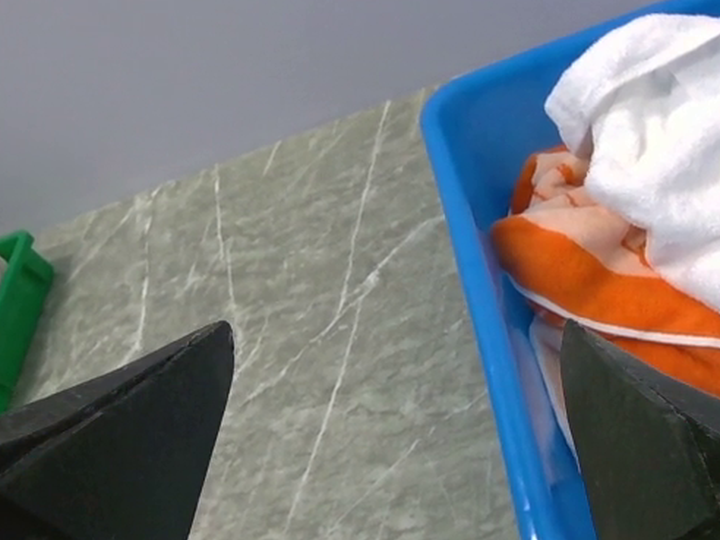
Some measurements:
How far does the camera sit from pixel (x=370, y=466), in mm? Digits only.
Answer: 435
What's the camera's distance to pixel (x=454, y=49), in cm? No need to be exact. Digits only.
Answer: 67
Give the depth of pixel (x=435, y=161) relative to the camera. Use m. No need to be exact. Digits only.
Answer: 0.42
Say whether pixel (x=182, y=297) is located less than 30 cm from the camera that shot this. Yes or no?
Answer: No.
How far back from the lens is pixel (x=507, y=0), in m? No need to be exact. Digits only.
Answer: 0.62
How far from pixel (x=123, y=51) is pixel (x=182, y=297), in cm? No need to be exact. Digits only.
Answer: 28
